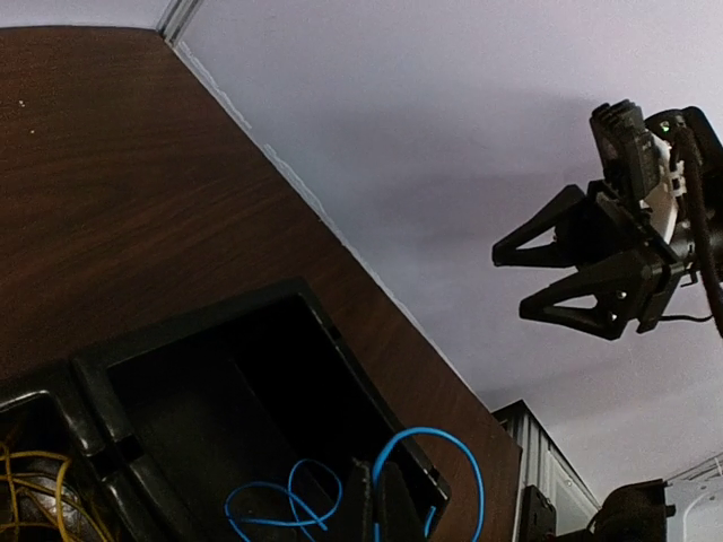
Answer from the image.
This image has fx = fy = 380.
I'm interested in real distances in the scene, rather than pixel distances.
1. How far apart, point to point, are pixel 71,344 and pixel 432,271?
approx. 35.9 centimeters
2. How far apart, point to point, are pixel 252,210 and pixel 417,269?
approx. 20.2 centimeters
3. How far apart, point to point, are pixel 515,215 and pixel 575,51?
approx. 18.3 centimeters
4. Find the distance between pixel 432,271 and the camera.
approx. 43.0 centimeters
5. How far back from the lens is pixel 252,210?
approx. 31.5 centimeters
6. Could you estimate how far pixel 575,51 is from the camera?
approx. 28.4 centimeters
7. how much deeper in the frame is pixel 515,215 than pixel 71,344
approx. 22.0 centimeters
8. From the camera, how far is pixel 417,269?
approx. 43.5 centimeters
